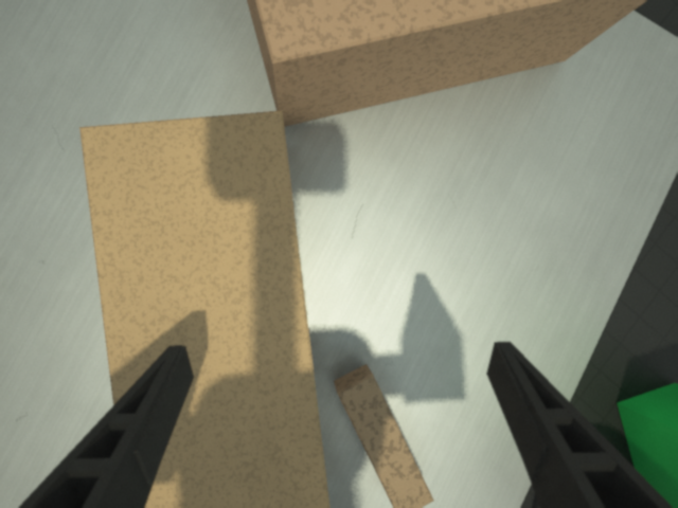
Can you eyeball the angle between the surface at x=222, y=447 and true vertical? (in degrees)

Roughly 90°

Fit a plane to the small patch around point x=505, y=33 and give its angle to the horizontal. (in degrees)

Roughly 90°

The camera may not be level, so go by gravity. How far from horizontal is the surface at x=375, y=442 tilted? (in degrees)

Roughly 0°

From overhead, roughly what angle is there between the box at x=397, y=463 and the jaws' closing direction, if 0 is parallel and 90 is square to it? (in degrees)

Roughly 65°

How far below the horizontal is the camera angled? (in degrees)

Roughly 84°

